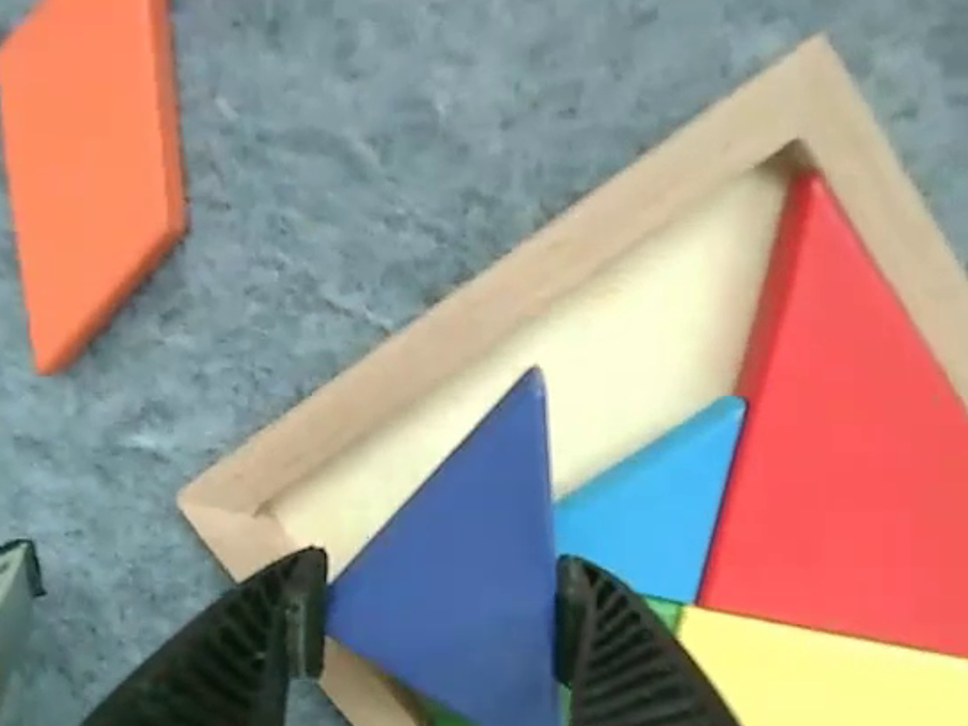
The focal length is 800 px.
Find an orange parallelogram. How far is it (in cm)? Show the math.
Pixel: (91, 166)
Edge pixels: (10, 188), (180, 174)
Span in the image = √((180 − 10)² + (188 − 174)²) = 171 px
Real span ≈ 2.6 cm
Distance = focal length × real span ÷ span in the image = 800 × 2.6 ÷ 171 = 12.2 cm
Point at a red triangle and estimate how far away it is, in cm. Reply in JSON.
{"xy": [844, 461], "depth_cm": 12.2}
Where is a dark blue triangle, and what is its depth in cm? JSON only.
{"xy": [478, 514], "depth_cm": 11.0}
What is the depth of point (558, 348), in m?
0.130
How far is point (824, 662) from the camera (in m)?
0.130
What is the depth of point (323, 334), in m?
0.136
